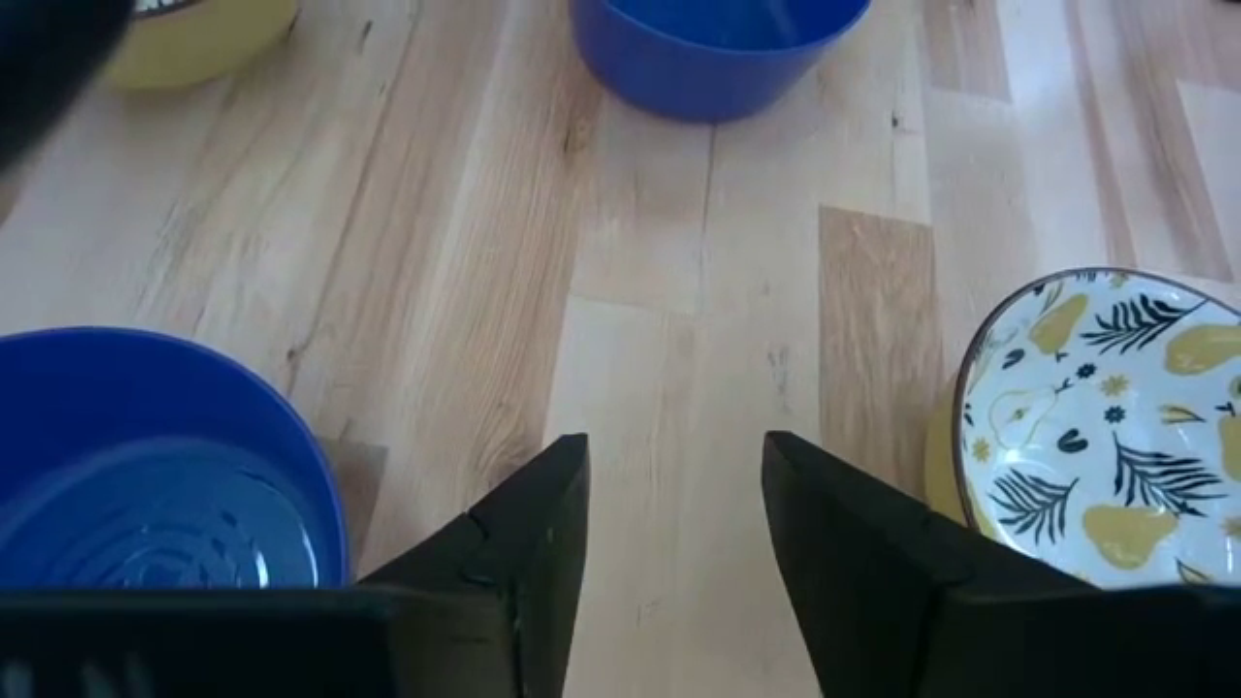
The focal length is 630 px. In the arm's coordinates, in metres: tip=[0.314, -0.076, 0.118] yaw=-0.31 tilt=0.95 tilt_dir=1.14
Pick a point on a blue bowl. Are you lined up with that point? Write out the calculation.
Blue bowl: pixel (700, 59)
Where the gripper would land, going straight down: (614, 585)
Error right in the picture: about 0.019 m
Error up in the picture: about 0.152 m
Picture right, in the arm's axes = (cos(yaw), sin(yaw)) = (cos(-0.31), sin(-0.31)) = (0.952, -0.305)
Picture up, in the arm's axes = (-sin(yaw), cos(yaw)) = (0.305, 0.952)
Move = error right * picture right + error up * picture up = 0.019 * (0.952, -0.305) + 0.152 * (0.305, 0.952) = (0.064, 0.139) m
New position = tip + move = (0.314, -0.076) + (0.064, 0.139) = (0.378, 0.063) m
Distance to move = sqrt(0.064^2 + 0.139^2) = 0.153 m
Lined up (within 0.02 m)? 0.153 >= 0.02, so no
